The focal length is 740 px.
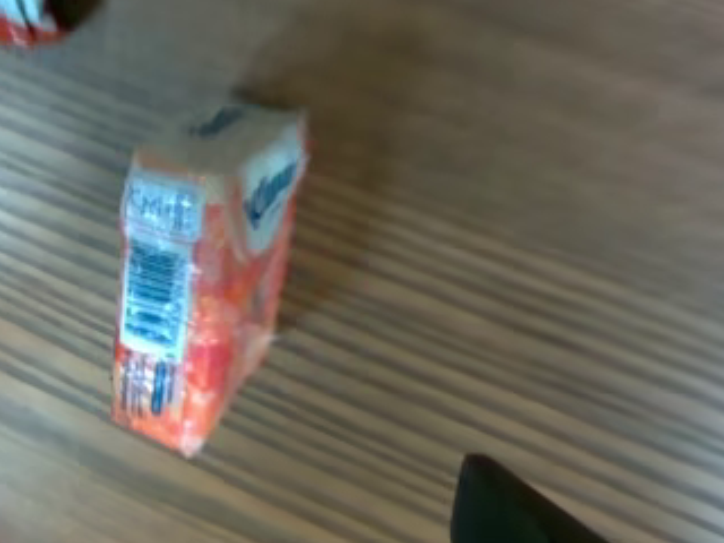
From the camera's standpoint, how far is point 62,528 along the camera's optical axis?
0.925 feet

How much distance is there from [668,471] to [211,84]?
6.17 inches

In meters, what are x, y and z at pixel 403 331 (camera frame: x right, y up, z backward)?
(0.010, -0.016, -0.210)

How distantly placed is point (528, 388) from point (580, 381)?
0.01 m

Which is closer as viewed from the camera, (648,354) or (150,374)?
(150,374)

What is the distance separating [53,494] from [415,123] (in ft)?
0.67

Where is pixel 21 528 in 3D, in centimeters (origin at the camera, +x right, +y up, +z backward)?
(-14.0, -10.7, -28.8)

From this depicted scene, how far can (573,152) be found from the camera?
180 mm

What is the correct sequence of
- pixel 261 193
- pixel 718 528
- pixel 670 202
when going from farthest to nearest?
pixel 718 528, pixel 670 202, pixel 261 193

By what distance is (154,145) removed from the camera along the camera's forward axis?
0.490ft

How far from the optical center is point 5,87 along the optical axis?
7.83 inches

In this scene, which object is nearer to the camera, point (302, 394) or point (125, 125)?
point (125, 125)

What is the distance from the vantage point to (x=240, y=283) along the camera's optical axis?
165 millimetres

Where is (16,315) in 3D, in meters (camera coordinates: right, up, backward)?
(-0.119, -0.016, -0.238)

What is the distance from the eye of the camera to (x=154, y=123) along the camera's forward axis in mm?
196

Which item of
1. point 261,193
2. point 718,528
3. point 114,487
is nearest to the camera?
point 261,193

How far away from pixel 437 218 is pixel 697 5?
0.234 feet

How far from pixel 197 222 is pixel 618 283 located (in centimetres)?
10.6

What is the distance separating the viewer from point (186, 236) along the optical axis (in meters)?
0.15

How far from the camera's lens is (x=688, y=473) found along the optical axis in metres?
0.21

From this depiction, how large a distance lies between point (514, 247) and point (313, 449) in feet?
0.30

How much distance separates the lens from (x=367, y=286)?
20.6 centimetres
